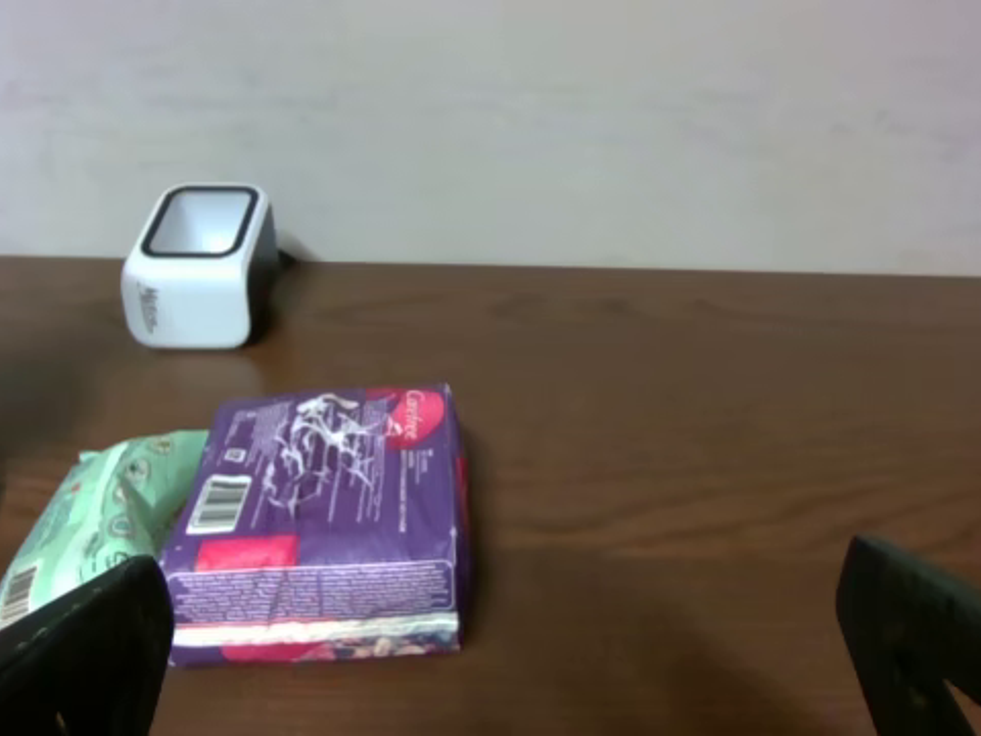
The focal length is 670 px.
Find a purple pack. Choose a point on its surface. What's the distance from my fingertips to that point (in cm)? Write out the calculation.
Where the fingertips would meet: pixel (489, 609), depth ≈ 9.5 cm
Purple pack: pixel (317, 555), depth ≈ 24.5 cm
Ahead = object depth − fingertip depth = 24.5 − 9.5 = 15.0 cm
Right of the fingertips ≈ -6.4 cm
Down from the fingertips ≈ 3.5 cm
Total distance = √(ahead² + right² + down²) = √(15.0² + (-6.4)² + 3.5²) = 16.7 cm
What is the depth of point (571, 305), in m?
0.541
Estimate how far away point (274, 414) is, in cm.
31.3
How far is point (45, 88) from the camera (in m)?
0.535
